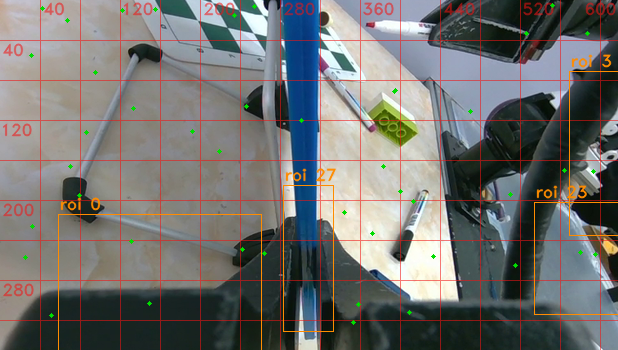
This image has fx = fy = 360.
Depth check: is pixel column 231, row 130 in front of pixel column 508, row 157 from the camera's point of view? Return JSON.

{"result": true}

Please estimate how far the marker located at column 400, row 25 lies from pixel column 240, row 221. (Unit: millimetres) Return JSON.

{"result_mm": 185}

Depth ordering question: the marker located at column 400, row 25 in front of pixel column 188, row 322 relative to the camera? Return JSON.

{"result": false}

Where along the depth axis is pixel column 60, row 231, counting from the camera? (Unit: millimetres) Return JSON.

{"result_mm": 171}

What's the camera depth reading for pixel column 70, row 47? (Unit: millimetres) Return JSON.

{"result_mm": 235}

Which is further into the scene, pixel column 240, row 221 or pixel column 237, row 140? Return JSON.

{"result": "pixel column 237, row 140"}

